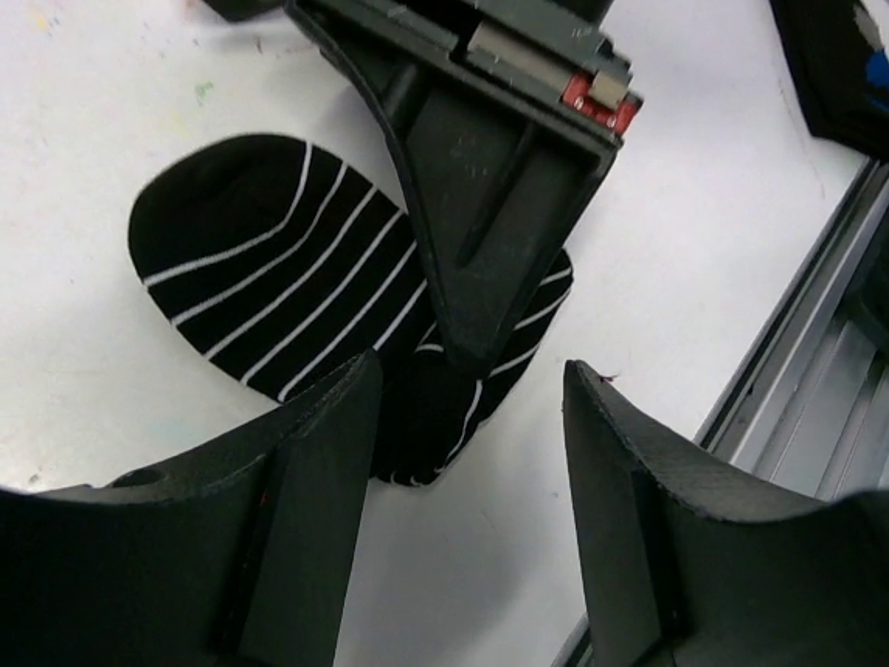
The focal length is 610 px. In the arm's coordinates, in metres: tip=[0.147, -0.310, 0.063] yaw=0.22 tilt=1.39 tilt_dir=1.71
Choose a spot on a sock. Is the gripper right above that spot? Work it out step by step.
Sock: at (281, 264)
Spot straight below the gripper: (419, 413)
Error right in the picture ≈ -0.046 m
Error up in the picture ≈ 0.044 m
Picture right, in the arm's axes = (cos(yaw), sin(yaw)) = (cos(0.22), sin(0.22)) = (0.976, 0.218)
Picture up, in the arm's axes = (-sin(yaw), cos(yaw)) = (-0.218, 0.976)
Move = error right · picture right + error up · picture up = -0.046 · (0.976, 0.218) + 0.044 · (-0.218, 0.976) = (-0.054, 0.033) m
Goal = tip + move = (0.147, -0.310) + (-0.054, 0.033) = (0.093, -0.277) m
Length of the move = √((-0.054)² + 0.033²) = 0.063 m
Lined up (within 0.02 m)? 0.063 ≥ 0.02, so no
